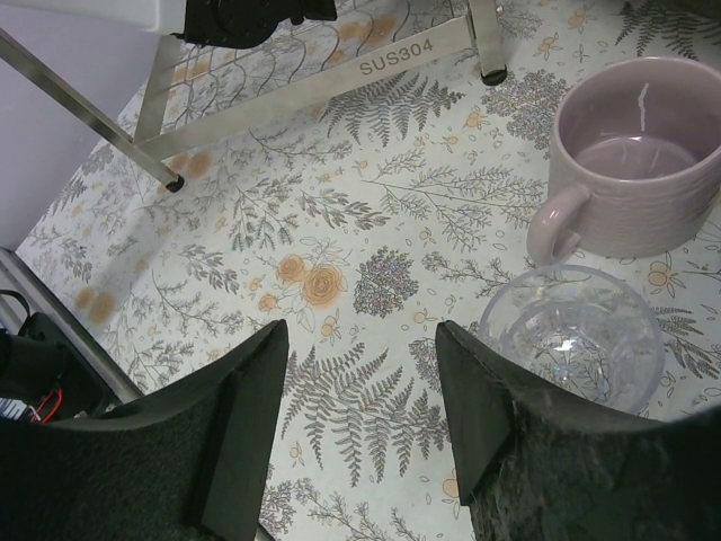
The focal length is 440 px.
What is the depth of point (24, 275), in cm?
60.1
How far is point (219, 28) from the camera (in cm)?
29.7
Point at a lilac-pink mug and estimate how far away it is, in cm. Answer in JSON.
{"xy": [629, 106], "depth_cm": 28.2}
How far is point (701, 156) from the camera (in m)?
0.275
